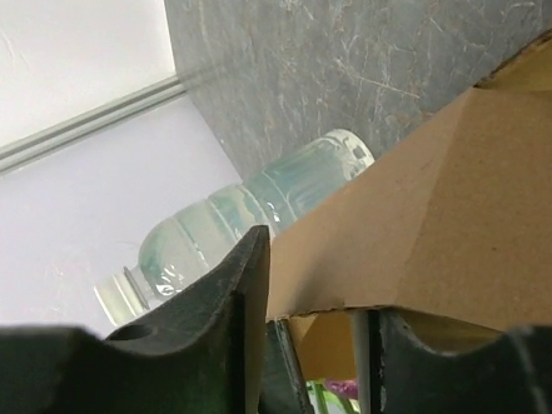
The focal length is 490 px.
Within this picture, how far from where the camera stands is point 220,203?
0.328 meters

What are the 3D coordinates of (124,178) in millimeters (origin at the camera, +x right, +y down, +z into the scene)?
(-247, -48, 822)

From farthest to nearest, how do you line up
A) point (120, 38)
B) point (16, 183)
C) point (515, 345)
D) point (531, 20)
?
1. point (16, 183)
2. point (120, 38)
3. point (531, 20)
4. point (515, 345)

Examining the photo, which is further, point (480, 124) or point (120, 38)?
point (120, 38)

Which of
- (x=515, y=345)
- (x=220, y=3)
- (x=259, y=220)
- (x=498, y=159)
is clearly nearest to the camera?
(x=515, y=345)

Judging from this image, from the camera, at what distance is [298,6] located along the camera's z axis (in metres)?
0.343

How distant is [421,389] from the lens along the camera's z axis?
0.061 meters

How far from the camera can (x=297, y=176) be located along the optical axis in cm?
34.0

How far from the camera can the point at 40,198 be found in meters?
0.801

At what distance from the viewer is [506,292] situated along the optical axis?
0.098 meters

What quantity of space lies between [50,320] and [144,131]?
0.330 metres

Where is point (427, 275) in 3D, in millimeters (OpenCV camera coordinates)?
(33, 15, 104)

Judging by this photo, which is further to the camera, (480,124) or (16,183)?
(16,183)

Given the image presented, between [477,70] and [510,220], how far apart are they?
5.46 inches

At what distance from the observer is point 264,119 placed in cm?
53.0

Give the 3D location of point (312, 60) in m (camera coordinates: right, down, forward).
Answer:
(0.028, -0.111, 0.365)

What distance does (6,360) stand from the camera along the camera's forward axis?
0.114 ft

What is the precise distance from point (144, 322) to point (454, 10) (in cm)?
20.1

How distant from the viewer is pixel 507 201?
11.1 cm

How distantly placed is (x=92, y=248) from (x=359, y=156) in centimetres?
55.8

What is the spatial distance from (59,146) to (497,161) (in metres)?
0.826

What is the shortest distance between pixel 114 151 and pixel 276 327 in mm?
670

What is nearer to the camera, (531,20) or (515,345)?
(515,345)
